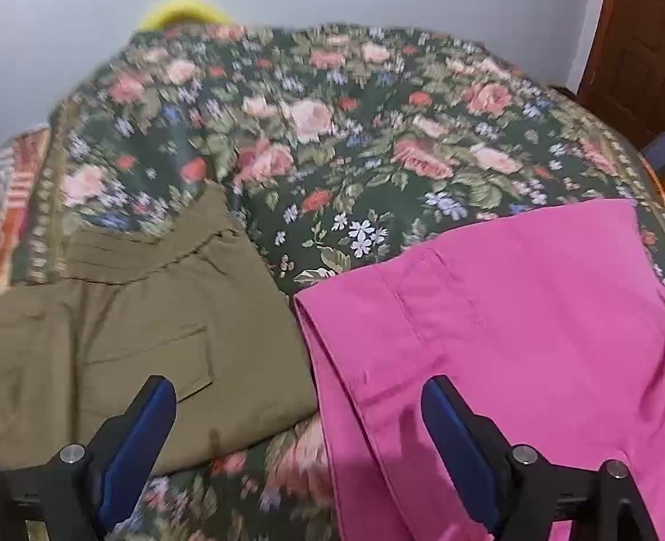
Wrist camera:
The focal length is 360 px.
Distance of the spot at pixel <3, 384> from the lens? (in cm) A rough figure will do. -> 18cm
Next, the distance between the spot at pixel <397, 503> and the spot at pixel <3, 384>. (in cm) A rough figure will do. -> 30cm
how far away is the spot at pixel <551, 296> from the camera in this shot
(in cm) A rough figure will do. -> 19cm
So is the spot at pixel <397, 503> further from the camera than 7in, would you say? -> No
